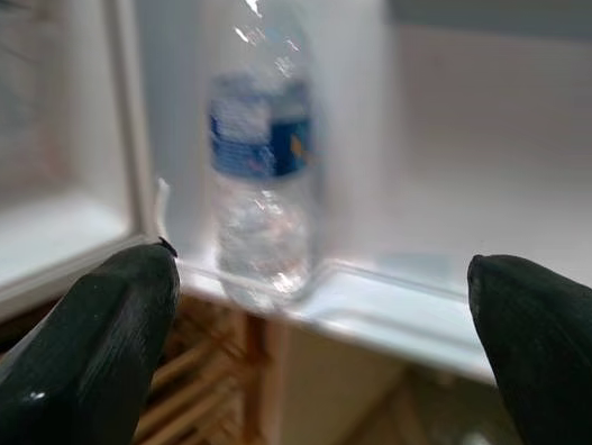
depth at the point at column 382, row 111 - 28.5 cm
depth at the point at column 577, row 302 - 7.2 cm
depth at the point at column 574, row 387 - 6.7 cm
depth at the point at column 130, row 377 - 7.2 cm
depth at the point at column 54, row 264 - 37.1 cm
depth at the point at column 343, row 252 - 34.0 cm
